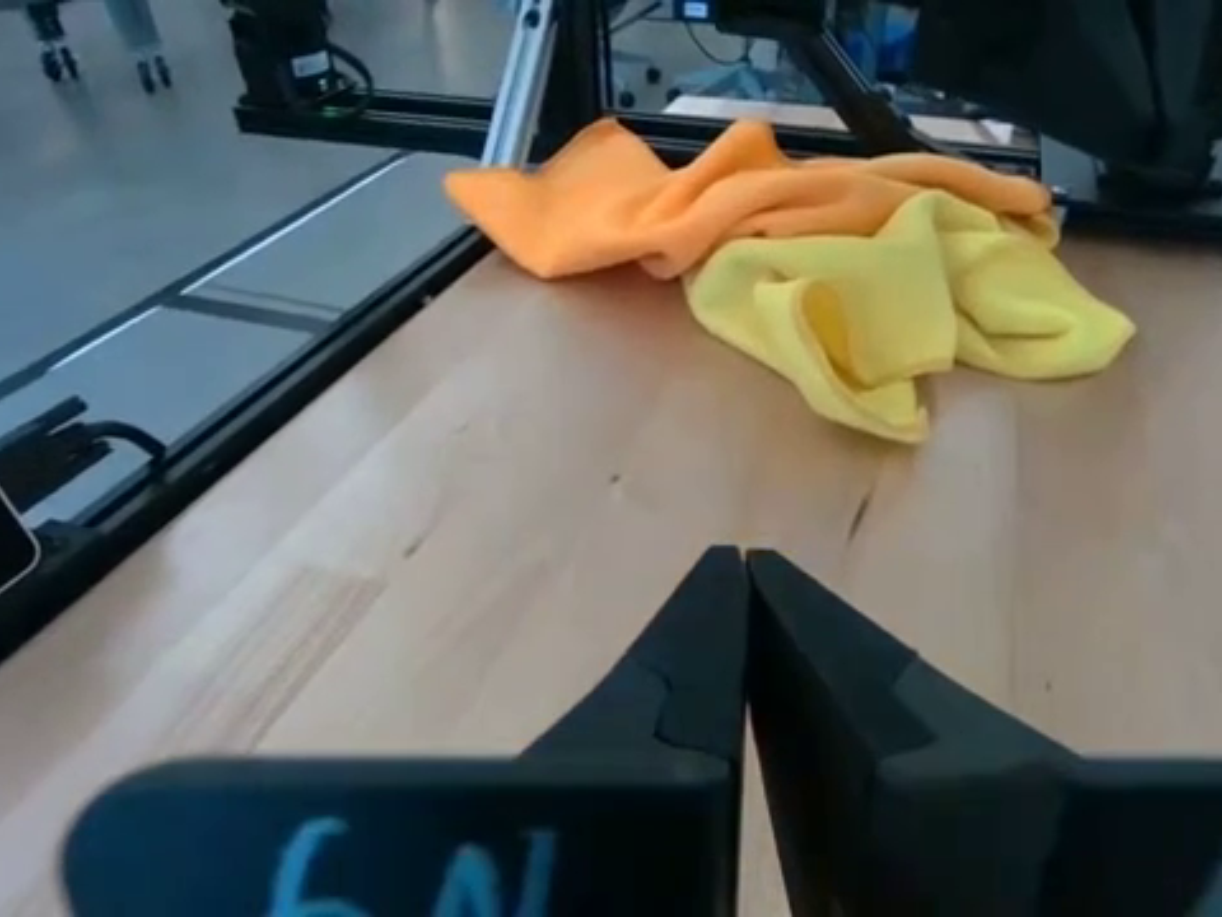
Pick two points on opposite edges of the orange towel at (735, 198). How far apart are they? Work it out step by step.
Real size ≈ 32.3 cm
Edges: (454, 198), (1050, 198)
Size in the image = 1050 - 454 = 596 px
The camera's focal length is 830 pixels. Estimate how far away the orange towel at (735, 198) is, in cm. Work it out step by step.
Depth = focal length × real size / size in the image = 830 × 32.3 / 596 = 45.0 cm
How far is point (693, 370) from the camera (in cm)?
36.8
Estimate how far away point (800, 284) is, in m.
0.327
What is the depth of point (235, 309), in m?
2.030
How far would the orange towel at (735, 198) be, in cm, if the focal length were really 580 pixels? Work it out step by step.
Depth = focal length × real size / size in the image = 580 × 32.3 / 596 = 31.4 cm
